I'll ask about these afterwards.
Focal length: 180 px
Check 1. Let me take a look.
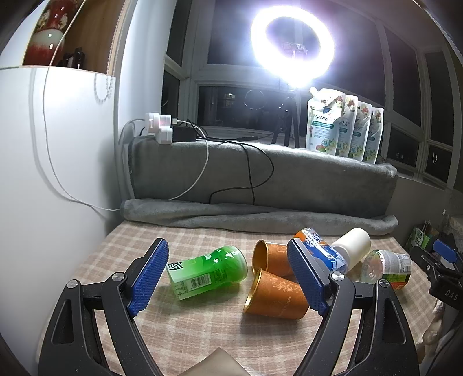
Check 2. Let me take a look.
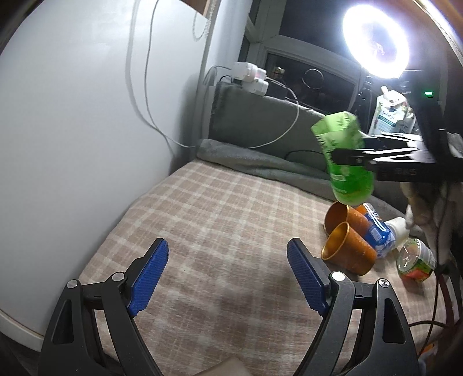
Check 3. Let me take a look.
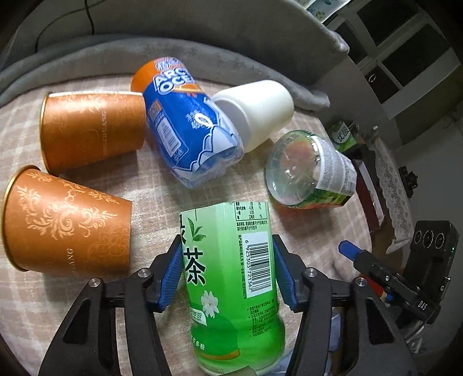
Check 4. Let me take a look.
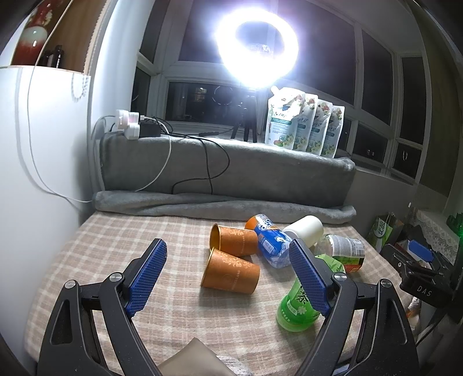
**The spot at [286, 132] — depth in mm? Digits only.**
559

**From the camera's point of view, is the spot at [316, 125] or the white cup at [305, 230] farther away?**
spot at [316, 125]

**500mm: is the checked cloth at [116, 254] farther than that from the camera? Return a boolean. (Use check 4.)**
False

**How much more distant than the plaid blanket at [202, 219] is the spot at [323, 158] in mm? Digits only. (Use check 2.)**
134

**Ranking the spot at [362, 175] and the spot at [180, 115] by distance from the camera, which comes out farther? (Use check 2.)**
spot at [180, 115]

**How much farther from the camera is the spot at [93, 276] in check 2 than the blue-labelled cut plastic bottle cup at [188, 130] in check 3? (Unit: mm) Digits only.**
40

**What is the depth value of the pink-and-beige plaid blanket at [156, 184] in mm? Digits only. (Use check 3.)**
151

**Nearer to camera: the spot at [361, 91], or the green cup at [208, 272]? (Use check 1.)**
green cup at [208, 272]

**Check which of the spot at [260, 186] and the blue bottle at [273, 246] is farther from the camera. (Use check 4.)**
spot at [260, 186]

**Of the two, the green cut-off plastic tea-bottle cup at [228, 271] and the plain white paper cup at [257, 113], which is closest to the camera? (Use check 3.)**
green cut-off plastic tea-bottle cup

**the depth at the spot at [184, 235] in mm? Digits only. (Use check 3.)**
98

